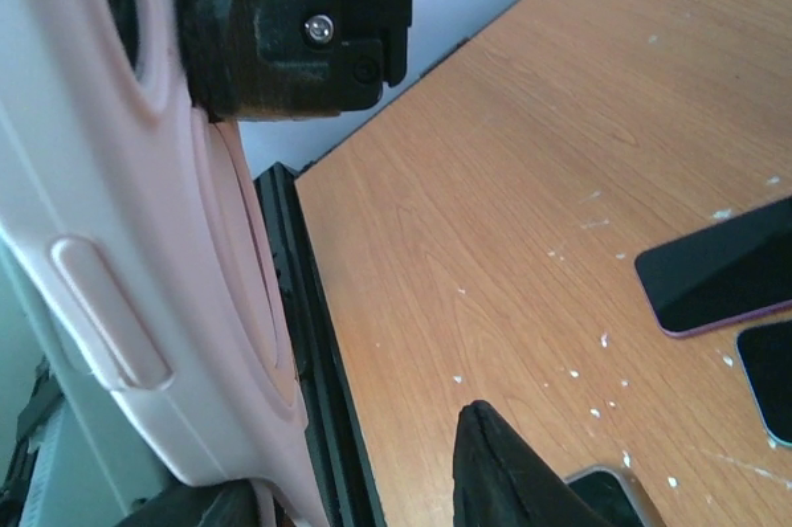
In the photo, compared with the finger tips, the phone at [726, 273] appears higher.
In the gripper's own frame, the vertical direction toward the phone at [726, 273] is down.
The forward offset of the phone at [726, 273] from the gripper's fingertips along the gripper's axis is 21.7 cm.
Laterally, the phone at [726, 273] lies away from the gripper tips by 22.7 cm right.
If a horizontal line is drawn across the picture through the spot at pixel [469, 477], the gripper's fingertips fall above it.
